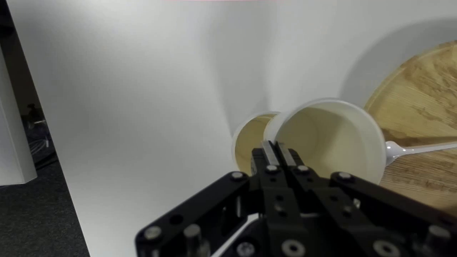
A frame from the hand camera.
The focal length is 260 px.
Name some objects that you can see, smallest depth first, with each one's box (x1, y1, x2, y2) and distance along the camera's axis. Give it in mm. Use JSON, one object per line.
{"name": "round wooden board", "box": [365, 41, 457, 216], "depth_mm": 338}
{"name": "white plastic spoon", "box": [386, 141, 457, 166], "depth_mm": 342}

